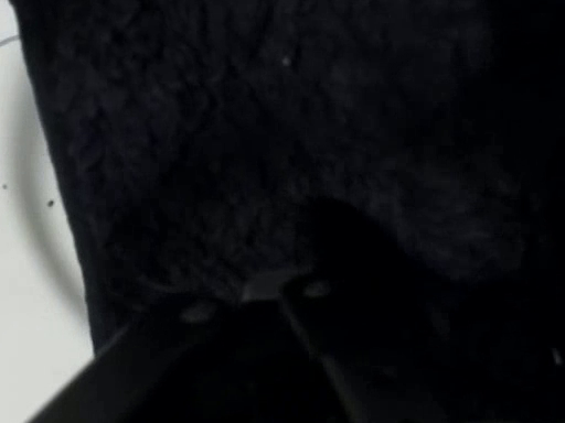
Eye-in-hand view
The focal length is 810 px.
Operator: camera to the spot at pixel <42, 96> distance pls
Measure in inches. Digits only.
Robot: 6
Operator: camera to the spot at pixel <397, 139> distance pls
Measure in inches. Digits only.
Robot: 6
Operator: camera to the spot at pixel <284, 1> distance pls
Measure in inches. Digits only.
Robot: 6
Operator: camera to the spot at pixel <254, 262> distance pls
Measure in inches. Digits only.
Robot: 6
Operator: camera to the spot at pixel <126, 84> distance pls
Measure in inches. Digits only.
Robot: 6
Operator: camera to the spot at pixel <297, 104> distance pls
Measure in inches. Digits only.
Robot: 6
